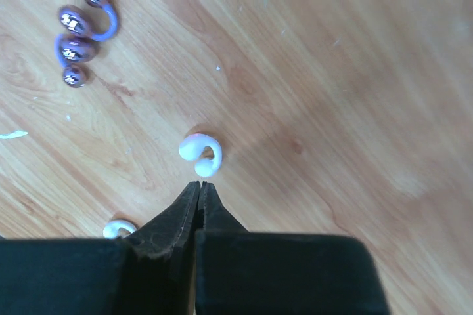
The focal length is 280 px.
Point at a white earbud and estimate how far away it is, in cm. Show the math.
Pixel: (193, 147)
Edges: (188, 136), (218, 169)
Size in pixels = √((218 − 188)² + (169 − 136)²) = 45 px
Real size ≈ 2.7 cm
Distance = focal length × real size ÷ size in pixels = 280 × 2.7 ÷ 45 = 16.8 cm
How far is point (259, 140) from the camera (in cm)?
16.7
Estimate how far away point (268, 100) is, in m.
0.15
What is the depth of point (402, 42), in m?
0.13
